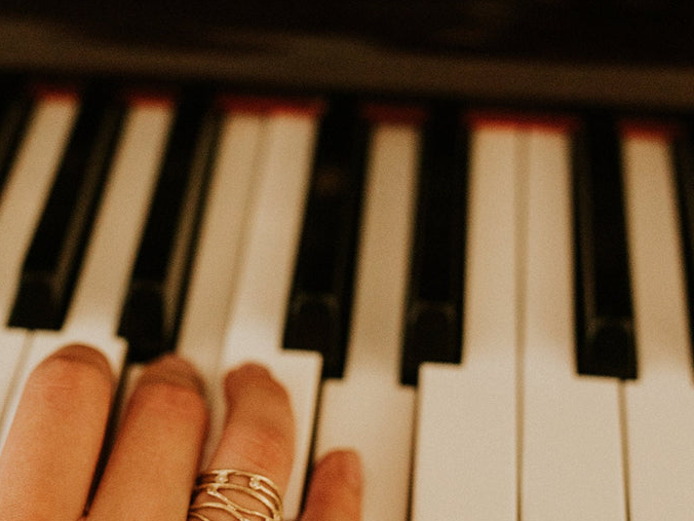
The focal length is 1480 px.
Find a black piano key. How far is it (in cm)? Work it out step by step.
Pixel: (437, 246)
Opposite edges: (414, 382), (451, 106)
Size in the image = sqrt((451 - 414)**2 + (382 - 106)**2) = 278 px
True size ~ 6.9 cm
Distance = focal length * true size / size in the image = 1480 * 6.9 / 278 = 36.7 cm
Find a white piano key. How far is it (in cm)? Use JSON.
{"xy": [673, 422], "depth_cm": 33.4}
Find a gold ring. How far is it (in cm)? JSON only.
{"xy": [237, 513], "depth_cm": 30.6}
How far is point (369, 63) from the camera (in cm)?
38.1
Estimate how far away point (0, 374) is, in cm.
35.2
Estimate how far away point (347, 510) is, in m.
0.32
